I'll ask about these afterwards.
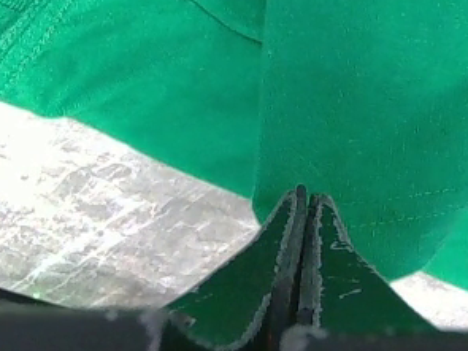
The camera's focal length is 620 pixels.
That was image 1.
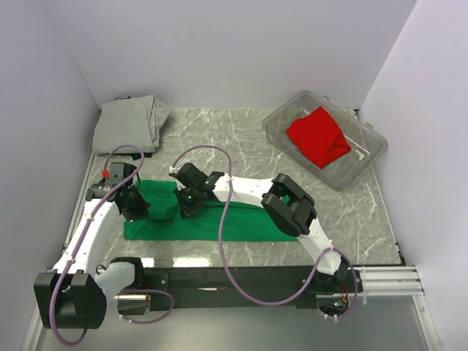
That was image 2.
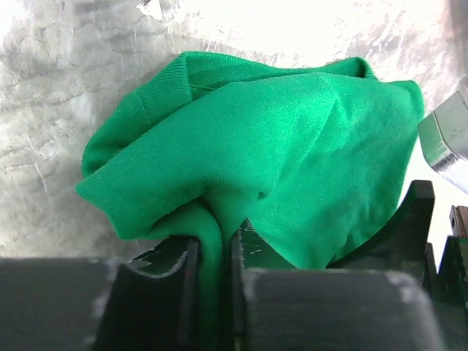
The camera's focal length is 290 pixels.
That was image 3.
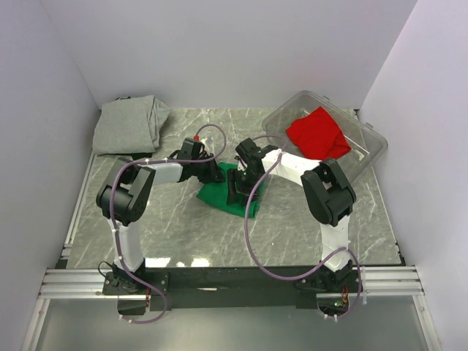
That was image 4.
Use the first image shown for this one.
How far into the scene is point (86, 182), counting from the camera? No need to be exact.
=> 245 mm
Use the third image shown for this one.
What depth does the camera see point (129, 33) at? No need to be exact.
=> 106 mm
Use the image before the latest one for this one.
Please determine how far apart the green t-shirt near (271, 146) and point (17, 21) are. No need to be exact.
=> 95 mm
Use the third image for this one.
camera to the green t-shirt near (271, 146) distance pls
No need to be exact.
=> 121 mm
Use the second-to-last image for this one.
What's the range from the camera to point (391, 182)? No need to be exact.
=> 216 mm
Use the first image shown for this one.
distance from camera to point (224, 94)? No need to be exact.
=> 214 mm
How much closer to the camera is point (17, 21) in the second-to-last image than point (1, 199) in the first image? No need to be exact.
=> 163 mm
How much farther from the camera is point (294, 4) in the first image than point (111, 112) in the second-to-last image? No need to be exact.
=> 64 mm
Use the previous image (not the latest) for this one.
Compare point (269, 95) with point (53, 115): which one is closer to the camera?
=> point (53, 115)
